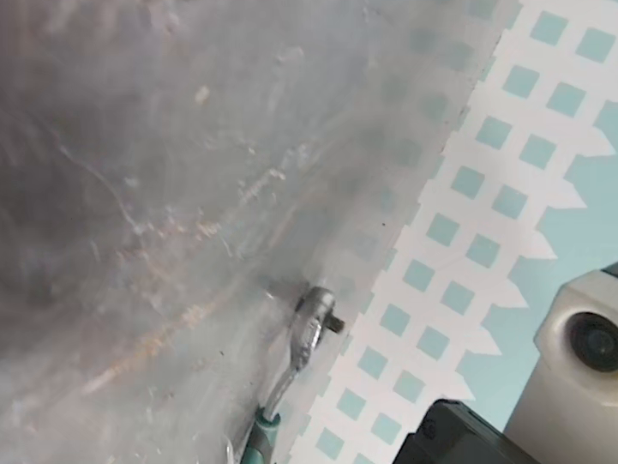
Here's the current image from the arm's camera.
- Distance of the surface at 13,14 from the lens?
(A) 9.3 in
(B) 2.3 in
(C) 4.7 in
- B
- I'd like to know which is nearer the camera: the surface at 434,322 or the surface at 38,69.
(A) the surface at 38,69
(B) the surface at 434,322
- A
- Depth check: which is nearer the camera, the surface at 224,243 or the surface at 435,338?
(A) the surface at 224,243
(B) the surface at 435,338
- A
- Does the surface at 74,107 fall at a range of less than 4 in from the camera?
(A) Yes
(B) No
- A
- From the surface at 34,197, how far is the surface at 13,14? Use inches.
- 1.0 in.
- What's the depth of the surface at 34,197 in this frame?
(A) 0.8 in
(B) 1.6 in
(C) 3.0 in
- C
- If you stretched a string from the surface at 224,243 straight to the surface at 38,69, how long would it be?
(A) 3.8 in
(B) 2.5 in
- A
